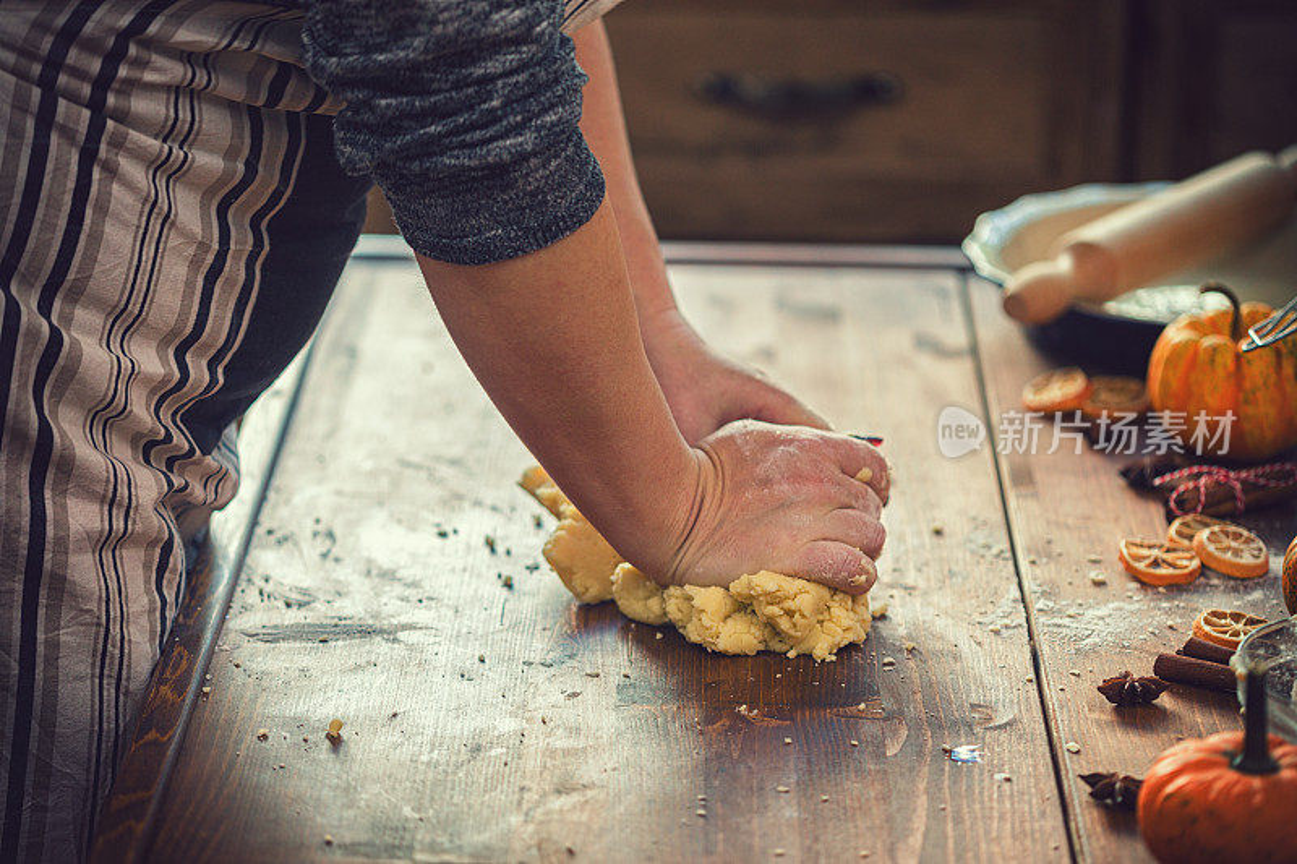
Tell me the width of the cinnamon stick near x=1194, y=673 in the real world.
0.014 m.
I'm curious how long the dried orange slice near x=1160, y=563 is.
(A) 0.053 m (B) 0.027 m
A
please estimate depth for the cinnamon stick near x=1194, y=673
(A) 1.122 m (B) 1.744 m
A
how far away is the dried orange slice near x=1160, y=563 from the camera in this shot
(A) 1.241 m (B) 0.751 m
A
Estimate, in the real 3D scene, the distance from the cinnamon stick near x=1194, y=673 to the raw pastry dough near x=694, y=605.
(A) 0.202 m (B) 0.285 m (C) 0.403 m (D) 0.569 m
B
